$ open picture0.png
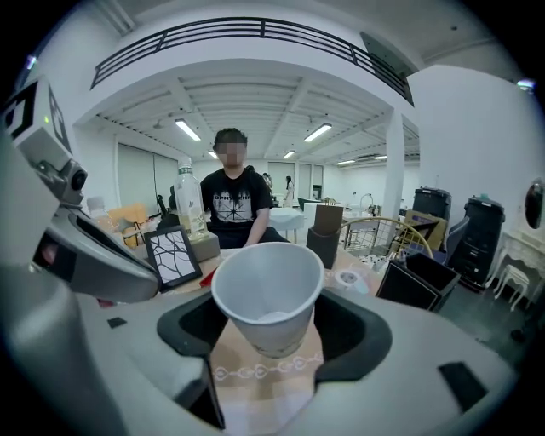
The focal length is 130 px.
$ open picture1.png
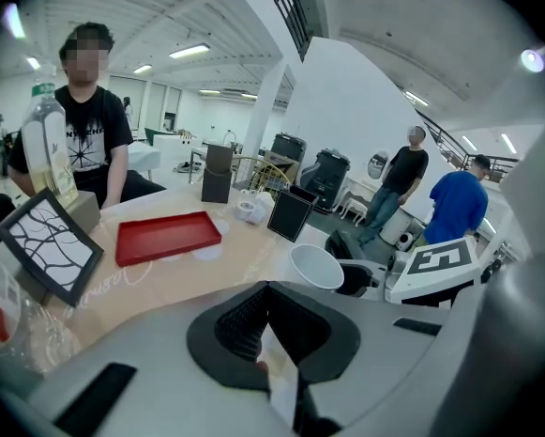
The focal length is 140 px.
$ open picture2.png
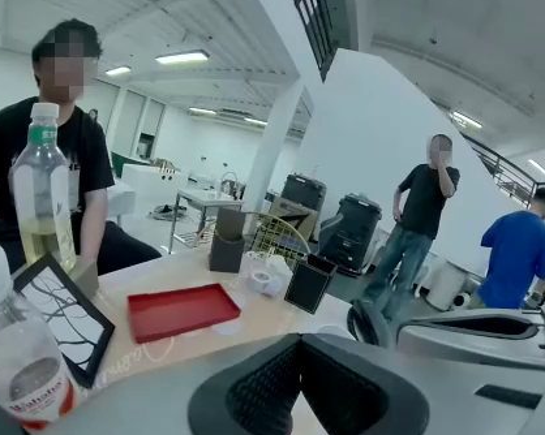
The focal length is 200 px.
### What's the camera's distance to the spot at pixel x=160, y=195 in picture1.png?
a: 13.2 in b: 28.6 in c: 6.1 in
a

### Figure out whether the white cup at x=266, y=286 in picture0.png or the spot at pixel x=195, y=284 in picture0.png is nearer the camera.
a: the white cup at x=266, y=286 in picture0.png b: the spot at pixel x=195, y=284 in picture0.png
a

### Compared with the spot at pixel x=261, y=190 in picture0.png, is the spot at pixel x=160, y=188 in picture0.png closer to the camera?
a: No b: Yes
a

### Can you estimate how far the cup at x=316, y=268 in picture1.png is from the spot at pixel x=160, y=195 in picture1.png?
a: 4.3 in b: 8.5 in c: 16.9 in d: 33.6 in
c

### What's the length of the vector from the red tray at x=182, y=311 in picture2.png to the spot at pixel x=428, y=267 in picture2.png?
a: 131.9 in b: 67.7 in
a

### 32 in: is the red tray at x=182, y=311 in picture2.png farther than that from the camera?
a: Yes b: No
b

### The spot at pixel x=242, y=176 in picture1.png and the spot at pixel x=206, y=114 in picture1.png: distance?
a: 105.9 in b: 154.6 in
b

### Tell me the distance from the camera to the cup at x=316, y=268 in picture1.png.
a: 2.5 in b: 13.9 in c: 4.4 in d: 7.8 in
d

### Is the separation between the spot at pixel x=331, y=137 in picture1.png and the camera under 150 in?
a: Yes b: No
a

